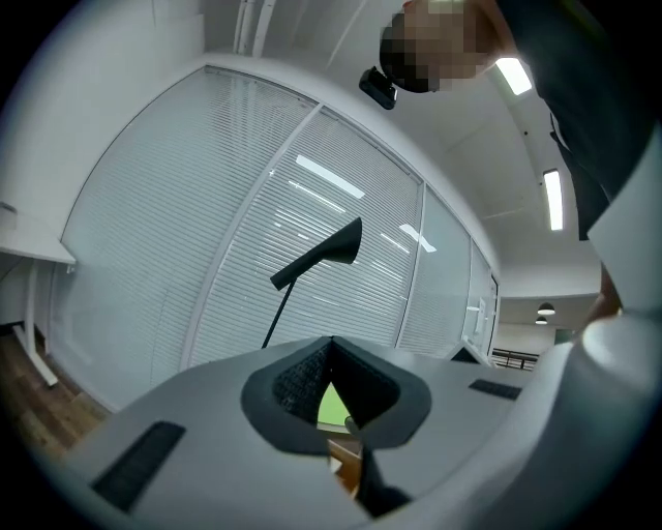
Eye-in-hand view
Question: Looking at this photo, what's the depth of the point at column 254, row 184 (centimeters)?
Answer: 62.4 centimetres

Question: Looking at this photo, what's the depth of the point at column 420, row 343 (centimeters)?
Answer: 99.5 centimetres

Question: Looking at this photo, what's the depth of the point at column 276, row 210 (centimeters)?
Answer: 67.5 centimetres

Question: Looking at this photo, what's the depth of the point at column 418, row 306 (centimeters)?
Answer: 100.0 centimetres

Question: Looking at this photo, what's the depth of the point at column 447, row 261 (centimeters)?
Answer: 122.8 centimetres

